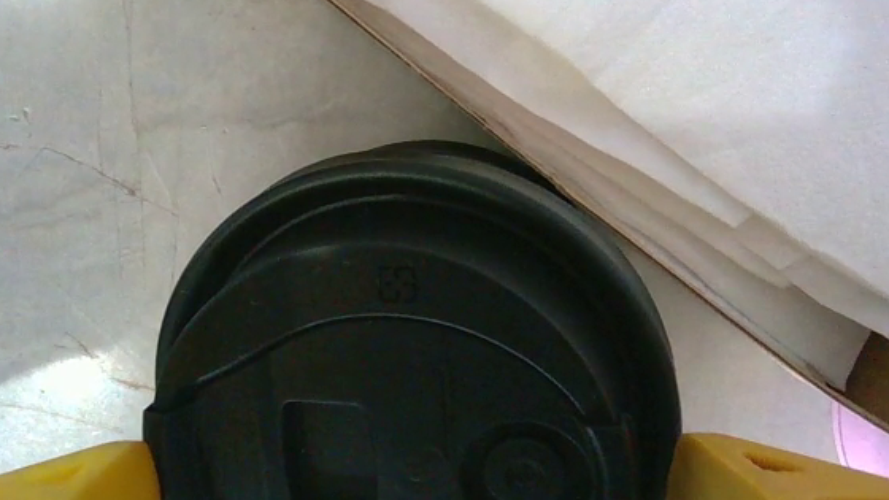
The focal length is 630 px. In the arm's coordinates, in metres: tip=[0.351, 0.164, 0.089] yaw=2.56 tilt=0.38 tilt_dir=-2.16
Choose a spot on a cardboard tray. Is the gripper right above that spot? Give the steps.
Cardboard tray: pixel (880, 394)
Where the gripper would land: (412, 473)
Offset right in the picture ≈ 0.098 m
Offset up in the picture ≈ -0.001 m
Picture right, in the arm's axes = (cos(yaw), sin(yaw)) = (cos(2.56), sin(2.56)) = (-0.836, 0.549)
Picture up, in the arm's axes = (-sin(yaw), cos(yaw)) = (-0.549, -0.836)
Move = offset right × picture right + offset up × picture up = 0.098 × (-0.836, 0.549) + (-0.001) × (-0.549, -0.836) = (-0.081, 0.055) m
Target = tip + move = (0.351, 0.164) + (-0.081, 0.055) = (0.270, 0.219) m
Length of the move = √((-0.081)² + 0.055²) = 0.098 m
Lined up (within 0.02 m)? 0.098 ≥ 0.02, so no
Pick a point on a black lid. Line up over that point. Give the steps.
Black lid: pixel (411, 415)
Where the gripper would land: (412, 473)
Offset right in the picture ≈ 0.000 m
Offset up in the picture ≈ 0.011 m
Picture right, in the arm's axes = (cos(yaw), sin(yaw)) = (cos(2.56), sin(2.56)) = (-0.836, 0.549)
Picture up, in the arm's axes = (-sin(yaw), cos(yaw)) = (-0.549, -0.836)
Move = offset right × picture right + offset up × picture up = 0.000 × (-0.836, 0.549) + 0.011 × (-0.549, -0.836) = (-0.006, -0.009) m
Target = tip + move = (0.351, 0.164) + (-0.006, -0.009) = (0.345, 0.155) m
Length of the move = √((-0.006)² + (-0.009)²) = 0.011 m
Lined up already (within 0.02 m)? 0.011 < 0.02, so yes
